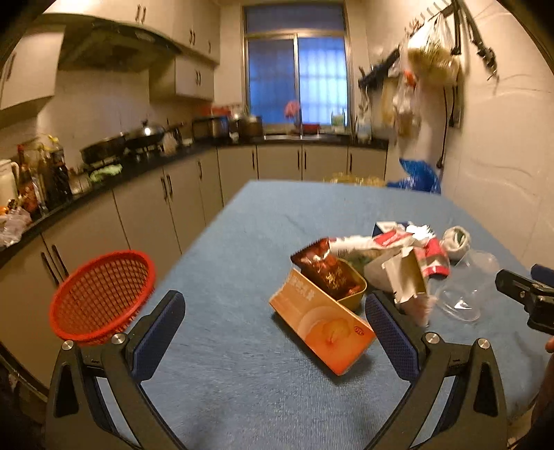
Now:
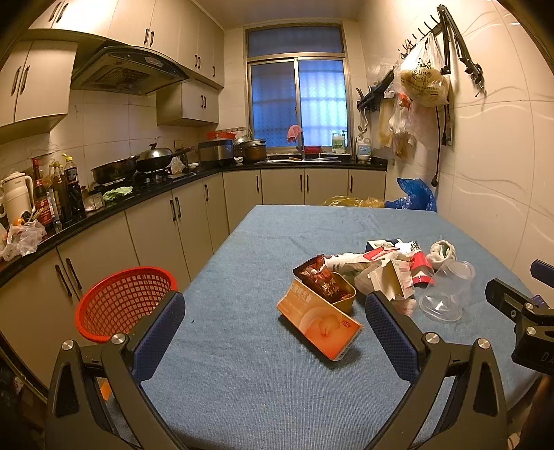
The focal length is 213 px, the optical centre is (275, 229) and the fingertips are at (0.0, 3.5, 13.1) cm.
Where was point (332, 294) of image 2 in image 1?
[338, 287]
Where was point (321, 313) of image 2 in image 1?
[325, 315]
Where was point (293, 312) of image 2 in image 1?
[290, 310]
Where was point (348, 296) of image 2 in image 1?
[357, 291]
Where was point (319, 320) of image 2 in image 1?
[323, 323]
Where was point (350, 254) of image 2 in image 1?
[358, 238]
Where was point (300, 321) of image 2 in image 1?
[299, 323]
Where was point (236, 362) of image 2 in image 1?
[219, 372]
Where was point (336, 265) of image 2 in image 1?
[342, 250]
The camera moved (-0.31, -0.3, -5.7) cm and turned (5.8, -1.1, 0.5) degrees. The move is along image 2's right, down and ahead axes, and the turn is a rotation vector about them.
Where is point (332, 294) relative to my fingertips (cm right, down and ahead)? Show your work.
Same point in image 1: (338, 287)
Lens distortion: too large to triangulate
Depth ≈ 26.1 cm
Right of the camera ≈ 7.5 cm
Down from the camera ≈ 8.4 cm
Offset = (right, down, depth) - fingertips = (7.5, 8.4, 26.1) - (0.0, 3.5, 13.1) = (7.5, 4.9, 13.0) cm
Is that point where the fingertips would close? no
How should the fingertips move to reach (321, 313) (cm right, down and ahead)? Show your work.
Same point in image 1: (325, 315)
Lens distortion: small
Without the rotation = (325, 315) rotated by (-5.8, 1.1, -0.5) degrees = (333, 341)
Parallax in y = 341 - 313 = 28 px
Pixels from centre = 341 - 229 = 112 px
Depth = (focal length × move down - pixels from centre × move ahead) / parallax = (213 × (-0.3) - 112 × (-5.7)) / 28 = (-63.9 - (-638.4)) / 28 = 574.5 / 28 = 20.5 cm
Right of the camera ≈ 4.7 cm
Down from the camera ≈ 8.7 cm
Offset = (right, down, depth) - fingertips = (4.7, 8.7, 20.5) - (0.0, 3.5, 13.1) = (4.7, 5.2, 7.4) cm
Is that point where the fingertips would close? no
